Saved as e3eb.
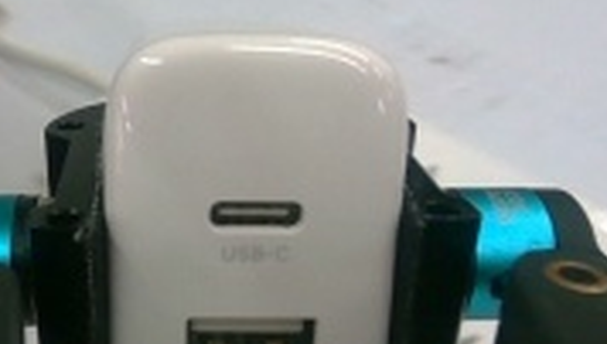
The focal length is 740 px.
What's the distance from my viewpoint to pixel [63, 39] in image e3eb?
Approximately 34.9 cm

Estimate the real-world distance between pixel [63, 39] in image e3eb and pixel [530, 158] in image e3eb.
Approximately 21.7 cm

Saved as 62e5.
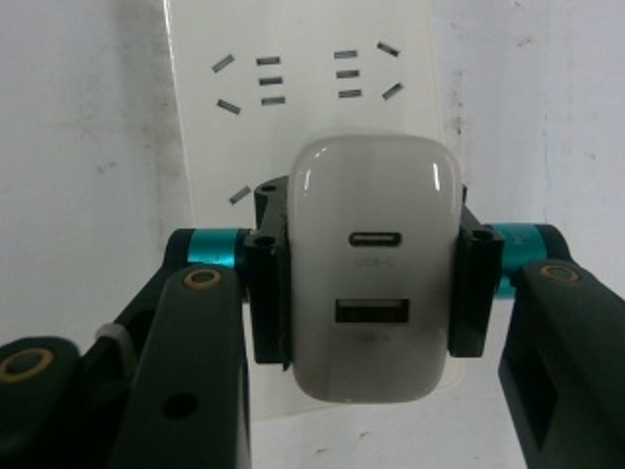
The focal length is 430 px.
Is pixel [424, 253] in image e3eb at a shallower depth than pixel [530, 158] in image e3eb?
Yes

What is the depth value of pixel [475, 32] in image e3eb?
Approximately 32.0 cm

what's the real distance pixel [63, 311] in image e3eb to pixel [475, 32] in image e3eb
Approximately 27.1 cm

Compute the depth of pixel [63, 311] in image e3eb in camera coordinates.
Approximately 7.5 cm

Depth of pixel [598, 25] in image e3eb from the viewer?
Approximately 31.5 cm

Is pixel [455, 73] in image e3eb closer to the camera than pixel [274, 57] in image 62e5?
No

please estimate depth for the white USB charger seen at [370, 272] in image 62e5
Approximately 8.4 cm

